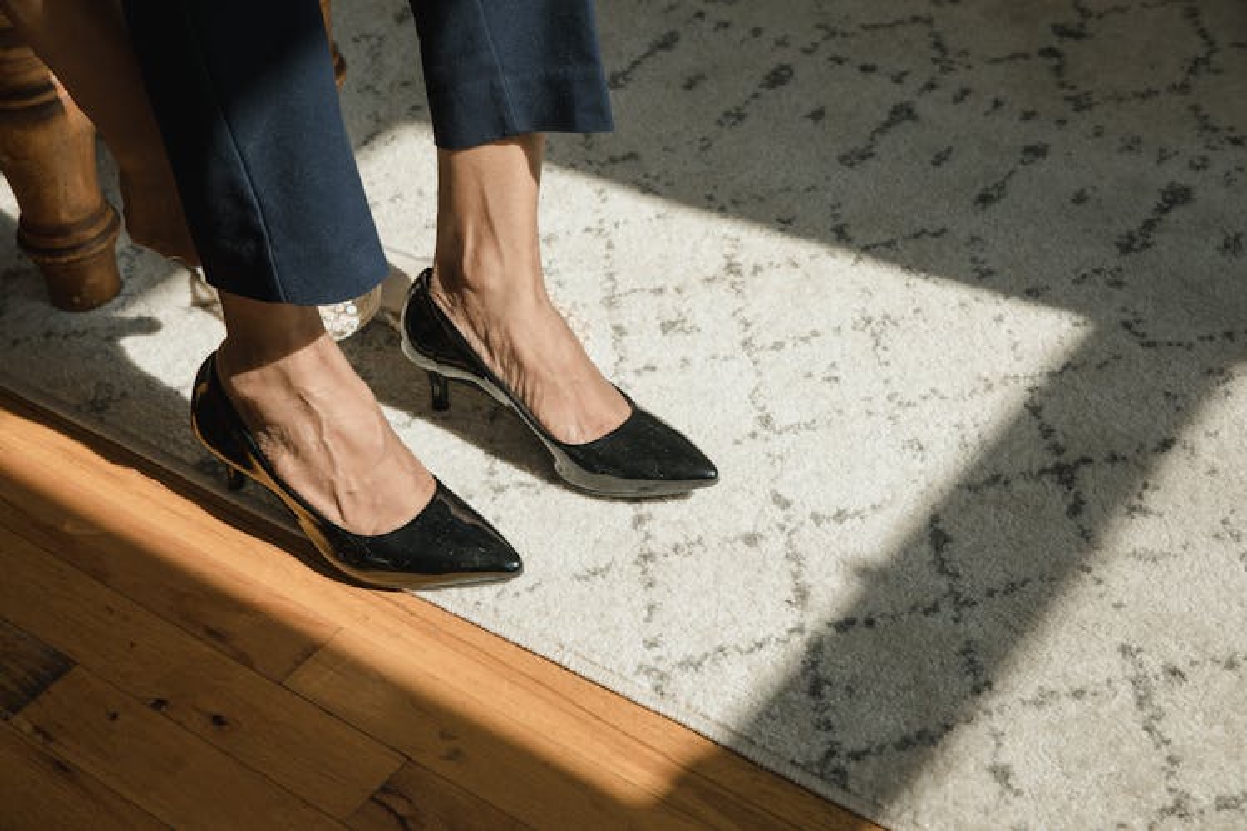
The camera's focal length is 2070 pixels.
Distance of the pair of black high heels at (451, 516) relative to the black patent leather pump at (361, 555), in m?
0.06
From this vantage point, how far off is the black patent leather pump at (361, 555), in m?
1.25
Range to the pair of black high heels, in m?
1.26
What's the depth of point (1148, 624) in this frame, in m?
1.23
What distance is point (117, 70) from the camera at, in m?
1.13
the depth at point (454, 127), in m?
1.22
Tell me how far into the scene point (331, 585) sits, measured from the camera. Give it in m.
1.27
